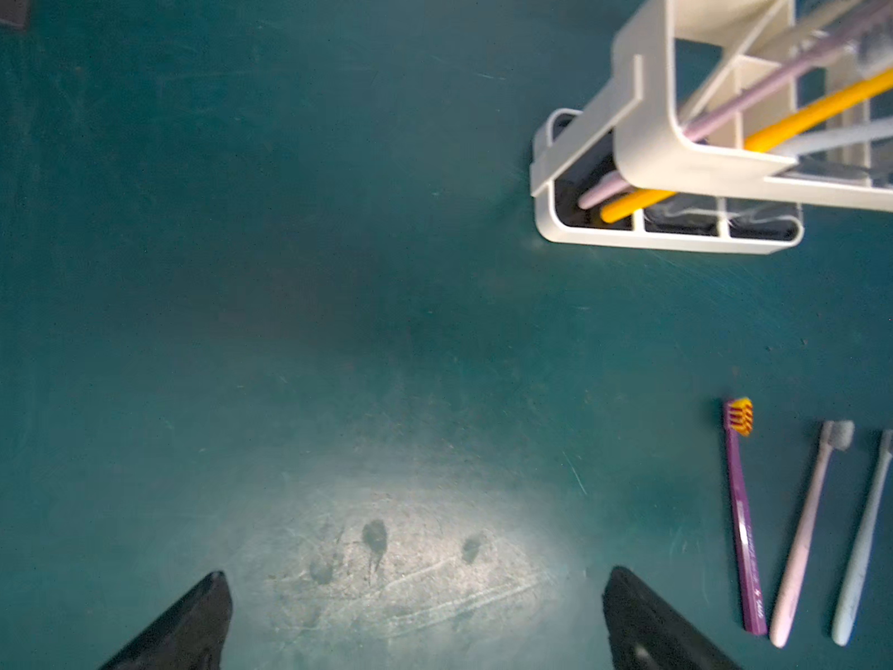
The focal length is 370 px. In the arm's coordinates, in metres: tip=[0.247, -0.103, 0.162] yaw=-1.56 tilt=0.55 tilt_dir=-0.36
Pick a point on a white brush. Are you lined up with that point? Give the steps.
White brush: at (835, 438)
Spot straight below the gripper: (365, 459)
Gap right in the picture ≈ 0.392 m
Gap up in the picture ≈ 0.004 m
Picture right, in the arm's axes = (cos(yaw), sin(yaw)) = (cos(-1.56), sin(-1.56)) = (0.011, -1.000)
Picture up, in the arm's axes = (-sin(yaw), cos(yaw)) = (1.000, 0.011)
Move = gap right * picture right + gap up * picture up = 0.392 * (0.011, -1.000) + 0.004 * (1.000, 0.011) = (0.008, -0.392) m
New position = tip + move = (0.247, -0.103) + (0.008, -0.392) = (0.255, -0.495) m
Length of the move = sqrt(0.008^2 + (-0.392)^2) = 0.392 m
Lined up (within 0.02 m)? 0.392 >= 0.02, so no
